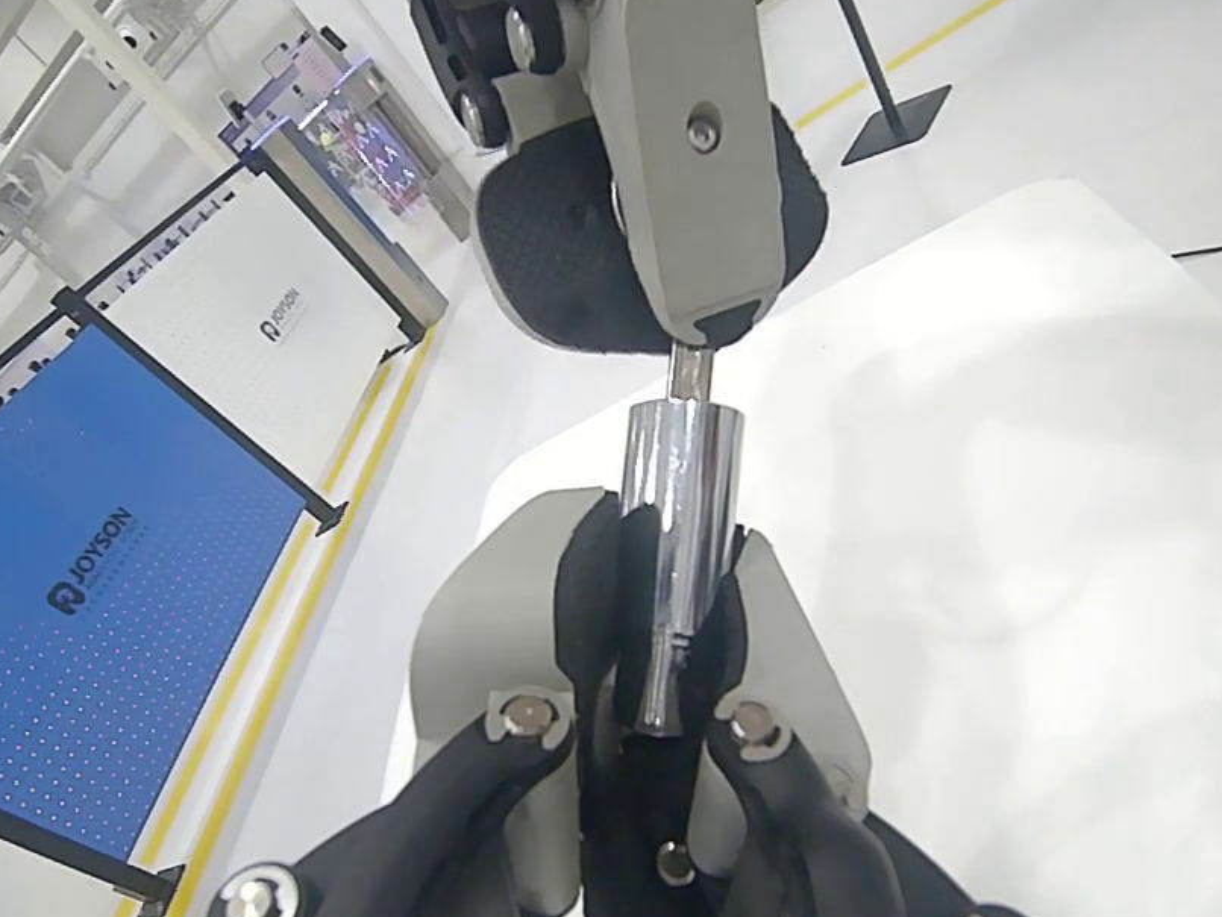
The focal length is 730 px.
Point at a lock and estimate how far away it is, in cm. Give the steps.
Position in the image: (678, 493)
Opposite edges: (656, 737), (692, 347)
Span in the image = sqrt((692 - 656)^2 + (737 - 347)^2) = 392 px
Actual span ≈ 6.1 cm
Depth = focal length * actual span / span in the image = 730 * 6.1 / 392 = 11.4 cm
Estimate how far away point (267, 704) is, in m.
2.300
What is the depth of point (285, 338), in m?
3.176
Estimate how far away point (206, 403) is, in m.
2.665
